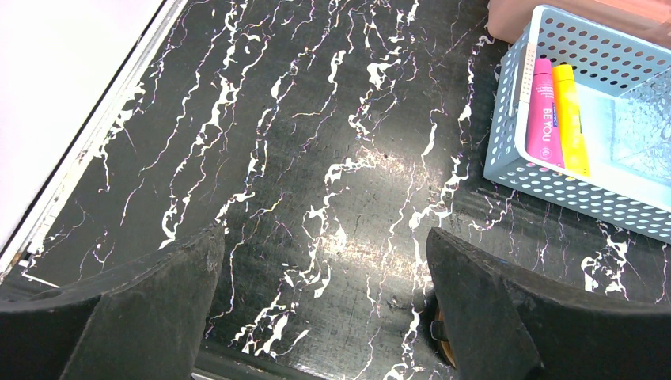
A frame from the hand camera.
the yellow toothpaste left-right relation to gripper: Right
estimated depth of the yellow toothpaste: 42.3 centimeters
